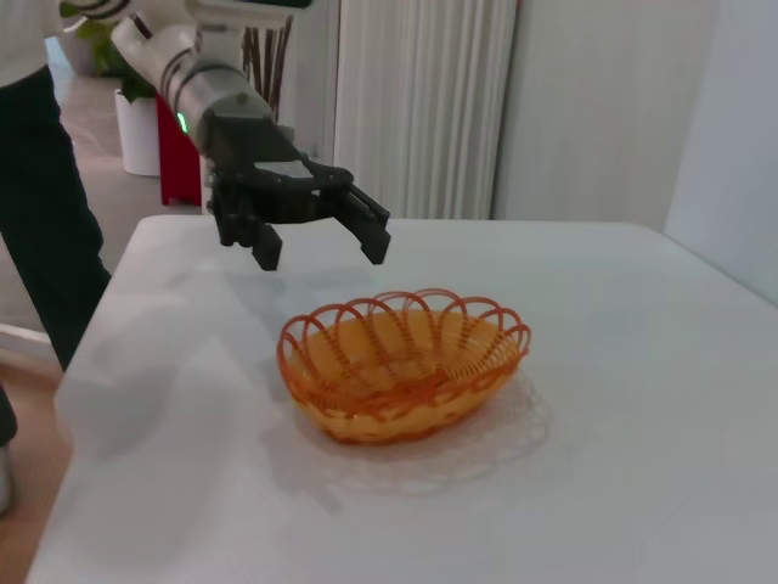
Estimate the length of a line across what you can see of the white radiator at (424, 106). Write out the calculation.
Actual size ≈ 35.1 cm
Edges: (336, 102), (502, 111)
Size in pixels = sqrt((502 - 336)^2 + (111 - 102)^2) = 166 px
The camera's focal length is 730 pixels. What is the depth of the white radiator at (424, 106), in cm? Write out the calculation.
Depth = focal length * actual size / size in pixels = 730 * 35.1 / 166 = 154.4 cm
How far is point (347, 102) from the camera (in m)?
1.576
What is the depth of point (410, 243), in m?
0.782
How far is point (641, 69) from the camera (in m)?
0.987
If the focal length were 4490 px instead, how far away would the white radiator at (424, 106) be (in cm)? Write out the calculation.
Depth = focal length * actual size / size in pixels = 4490 * 35.1 / 166 = 949.4 cm
